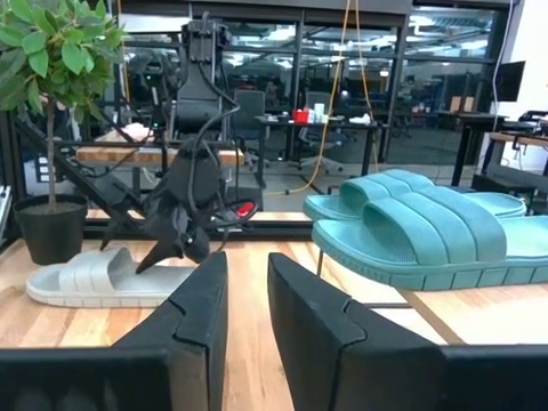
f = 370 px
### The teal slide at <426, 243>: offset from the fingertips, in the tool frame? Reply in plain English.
In the end effector's frame, the offset from the fingertips to the teal slide at <426, 243> is 15cm to the right, 8cm down and 17cm forward.

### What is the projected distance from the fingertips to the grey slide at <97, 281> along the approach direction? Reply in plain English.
The axial distance from the jaws to the grey slide at <97, 281> is 33cm.

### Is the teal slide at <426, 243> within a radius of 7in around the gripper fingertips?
No.

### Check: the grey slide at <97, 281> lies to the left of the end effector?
Yes.

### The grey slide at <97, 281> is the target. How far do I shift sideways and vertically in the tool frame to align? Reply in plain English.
In the gripper's frame, pointing the fingers straight at the grey slide at <97, 281> calls for a shift of 18cm to the left and 22cm down.

